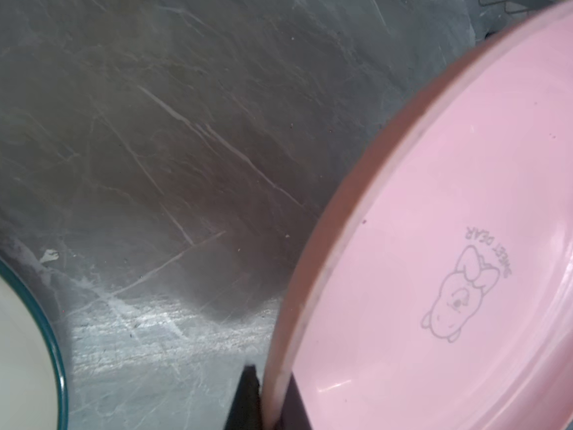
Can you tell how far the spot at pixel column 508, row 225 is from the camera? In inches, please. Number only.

5.7

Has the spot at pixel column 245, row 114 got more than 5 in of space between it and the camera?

yes

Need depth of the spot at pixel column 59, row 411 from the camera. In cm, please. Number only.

14.9

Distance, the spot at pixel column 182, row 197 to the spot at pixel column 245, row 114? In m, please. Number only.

0.062

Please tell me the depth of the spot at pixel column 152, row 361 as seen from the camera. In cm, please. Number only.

19.1

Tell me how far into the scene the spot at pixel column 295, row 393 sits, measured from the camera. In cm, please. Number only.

8.4

